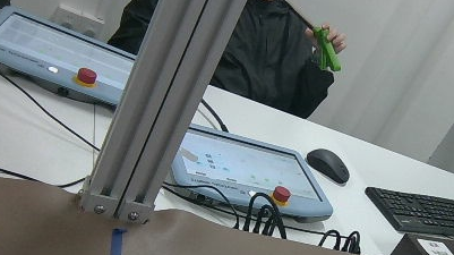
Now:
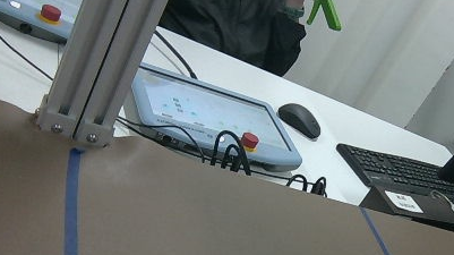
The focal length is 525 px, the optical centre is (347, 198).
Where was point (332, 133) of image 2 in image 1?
[360, 176]
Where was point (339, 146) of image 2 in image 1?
[368, 190]
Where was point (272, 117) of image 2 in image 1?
[301, 166]
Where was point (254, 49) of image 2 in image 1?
[281, 92]
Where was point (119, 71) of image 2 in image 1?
[160, 152]
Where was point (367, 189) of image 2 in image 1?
[398, 236]
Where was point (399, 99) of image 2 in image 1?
[422, 130]
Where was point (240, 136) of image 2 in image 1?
[272, 191]
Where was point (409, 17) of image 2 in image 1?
[430, 49]
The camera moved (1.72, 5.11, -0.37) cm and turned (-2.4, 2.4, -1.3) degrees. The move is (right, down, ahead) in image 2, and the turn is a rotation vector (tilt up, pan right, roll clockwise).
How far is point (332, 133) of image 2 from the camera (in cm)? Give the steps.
In image 1: (360, 176)
Lens distortion: small
With the camera's turn undone = (360, 176) rotated by (2.4, -2.4, 1.3) degrees = (339, 154)
Disparity in y = 154 - 133 = 21 px
Pixels from centre = 154 - 198 = -44 px
Depth = (focal length * move down - pixels from centre * move ahead) / disparity = (525 * 5.11 - (-44) * (-0.37)) / 21 = (2682.75 - 16.28) / 21 = 2666.47 / 21 = 127.0 cm
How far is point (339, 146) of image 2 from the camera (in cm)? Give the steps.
In image 1: (368, 190)
Lens distortion: small
With the camera's turn undone = (368, 190) rotated by (2.4, -2.4, 1.3) degrees = (346, 168)
Disparity in y = 168 - 146 = 22 px
Pixels from centre = 168 - 198 = -30 px
Depth = (focal length * move down - pixels from centre * move ahead) / disparity = (525 * 5.11 - (-30) * (-0.37)) / 22 = (2682.75 - 11.1) / 22 = 2671.65 / 22 = 121.4 cm
